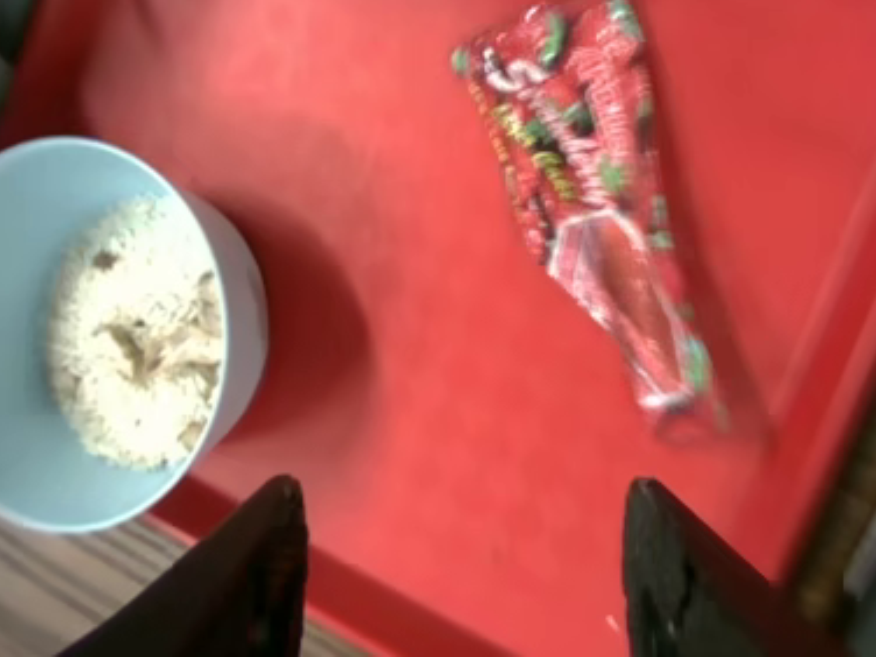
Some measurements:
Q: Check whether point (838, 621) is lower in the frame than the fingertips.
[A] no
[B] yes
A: B
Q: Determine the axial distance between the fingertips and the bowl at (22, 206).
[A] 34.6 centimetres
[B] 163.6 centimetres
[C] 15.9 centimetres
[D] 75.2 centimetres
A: C
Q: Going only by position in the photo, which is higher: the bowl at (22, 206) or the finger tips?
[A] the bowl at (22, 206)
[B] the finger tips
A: A
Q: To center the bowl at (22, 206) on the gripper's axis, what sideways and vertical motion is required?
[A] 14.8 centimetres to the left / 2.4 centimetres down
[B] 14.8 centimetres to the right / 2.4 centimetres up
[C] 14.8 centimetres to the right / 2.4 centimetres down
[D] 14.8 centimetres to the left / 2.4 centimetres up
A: A
